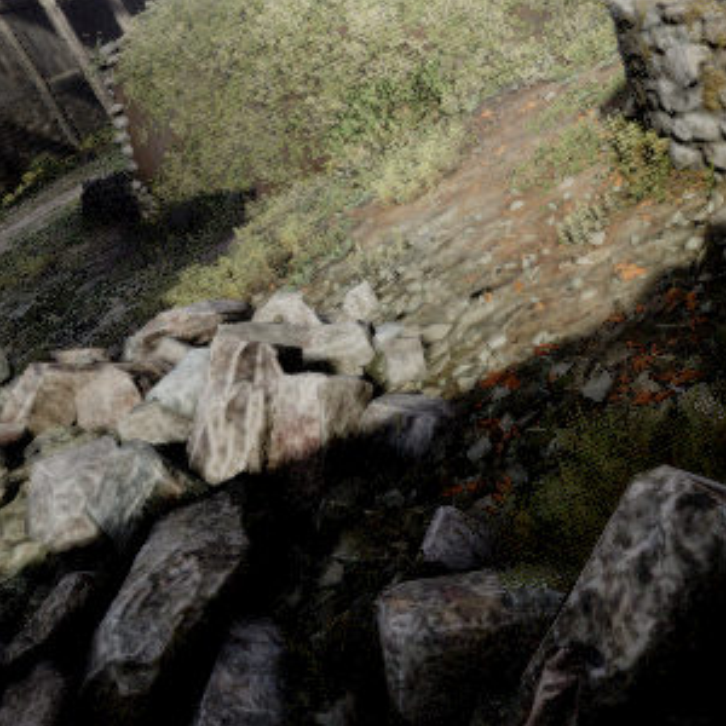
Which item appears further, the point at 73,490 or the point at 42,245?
the point at 42,245

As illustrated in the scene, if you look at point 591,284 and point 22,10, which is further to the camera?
point 22,10

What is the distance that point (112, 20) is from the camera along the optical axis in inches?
1106

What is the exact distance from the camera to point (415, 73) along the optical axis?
9386mm

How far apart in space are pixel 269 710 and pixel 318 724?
219 mm

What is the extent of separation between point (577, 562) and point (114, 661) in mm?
1524

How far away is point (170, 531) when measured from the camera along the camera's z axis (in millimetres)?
3096

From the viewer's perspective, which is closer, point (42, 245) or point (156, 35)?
point (156, 35)

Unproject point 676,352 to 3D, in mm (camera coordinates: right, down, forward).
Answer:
(1185, -41, 2772)

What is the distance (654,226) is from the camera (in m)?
3.59

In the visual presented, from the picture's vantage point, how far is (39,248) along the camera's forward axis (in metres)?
16.7

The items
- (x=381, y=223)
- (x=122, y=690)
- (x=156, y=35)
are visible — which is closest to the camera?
(x=122, y=690)

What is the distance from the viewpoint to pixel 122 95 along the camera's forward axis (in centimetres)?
1474

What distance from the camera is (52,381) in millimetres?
4675

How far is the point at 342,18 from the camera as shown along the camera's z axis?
1016 centimetres

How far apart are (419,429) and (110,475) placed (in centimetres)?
129

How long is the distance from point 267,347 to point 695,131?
2.33 m

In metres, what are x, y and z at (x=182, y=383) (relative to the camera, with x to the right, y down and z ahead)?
(-0.83, 0.08, 4.01)

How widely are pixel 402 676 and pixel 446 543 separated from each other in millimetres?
526

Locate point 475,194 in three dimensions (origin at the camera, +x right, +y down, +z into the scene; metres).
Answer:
(0.84, -1.24, 5.51)

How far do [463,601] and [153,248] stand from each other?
11900 millimetres

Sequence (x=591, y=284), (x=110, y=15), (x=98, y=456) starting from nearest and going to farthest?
(x=591, y=284) < (x=98, y=456) < (x=110, y=15)

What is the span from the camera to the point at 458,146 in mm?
6497
